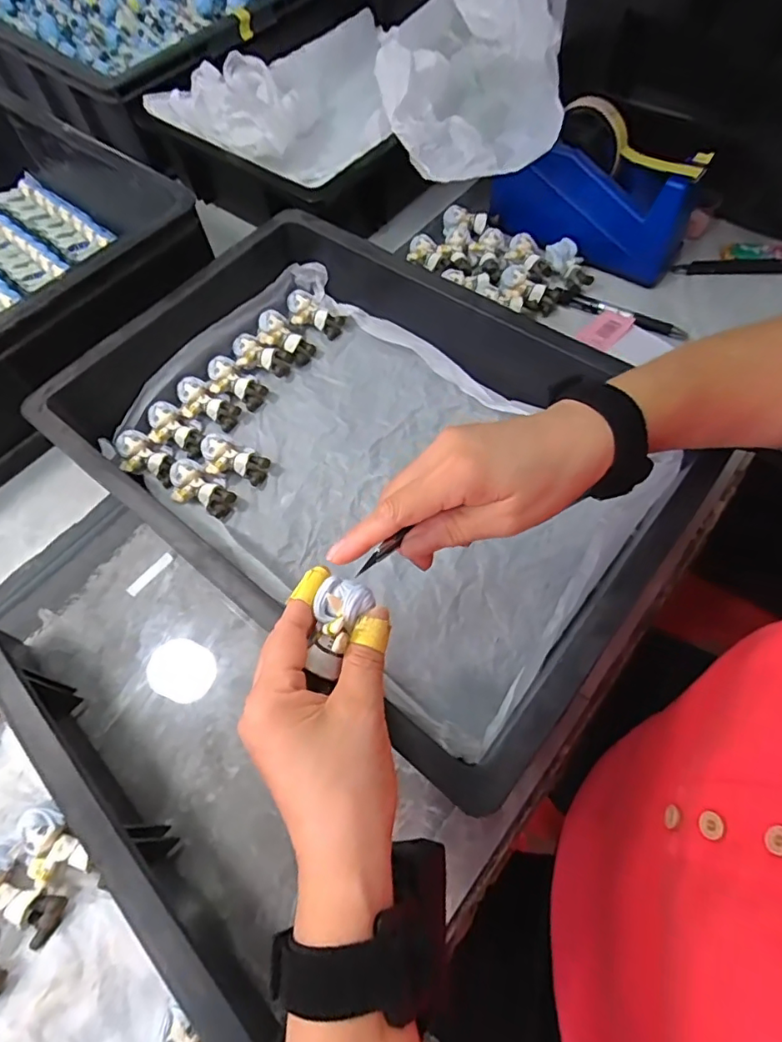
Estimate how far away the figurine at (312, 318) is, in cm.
56.1
